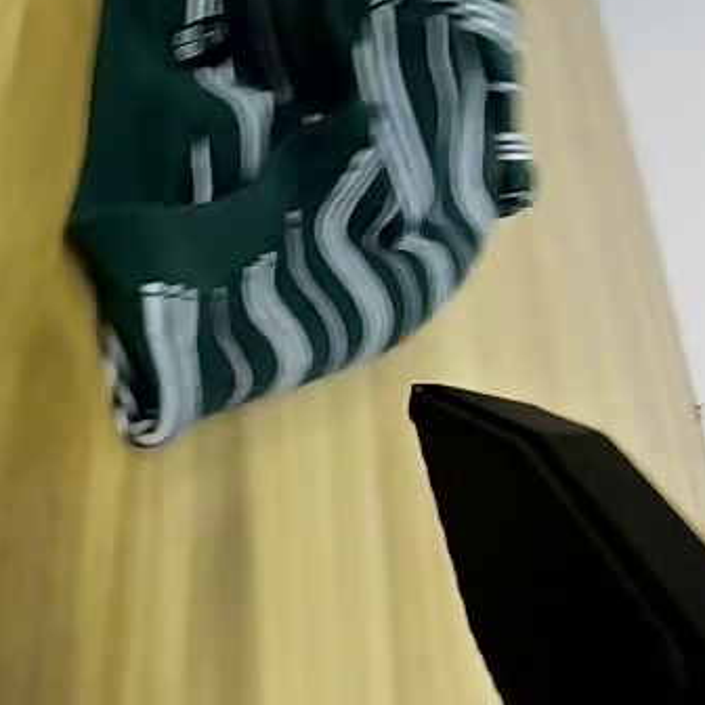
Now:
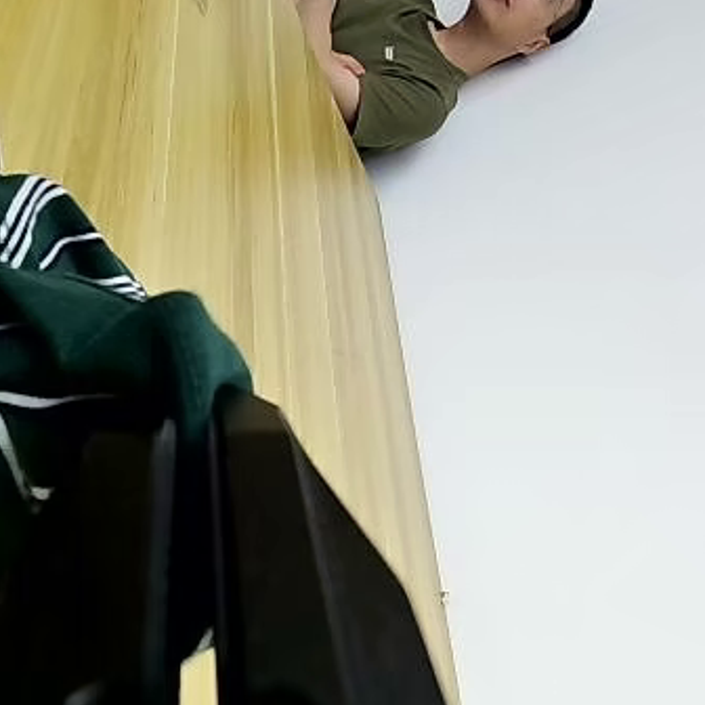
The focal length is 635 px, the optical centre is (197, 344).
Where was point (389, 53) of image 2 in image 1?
out of view
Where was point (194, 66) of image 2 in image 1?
out of view
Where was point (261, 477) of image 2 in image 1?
on the gripper
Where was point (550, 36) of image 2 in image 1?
out of view
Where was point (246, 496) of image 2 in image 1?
on the gripper
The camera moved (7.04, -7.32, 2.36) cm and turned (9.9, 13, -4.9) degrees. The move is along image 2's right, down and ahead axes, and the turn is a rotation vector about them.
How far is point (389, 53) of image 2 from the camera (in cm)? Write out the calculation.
Same point in image 1: out of view, so can't triangulate
Depth by eye ≈ 111.7 cm
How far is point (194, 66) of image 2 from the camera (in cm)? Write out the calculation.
Same point in image 1: out of view, so can't triangulate
Depth by eye ≈ 49.8 cm
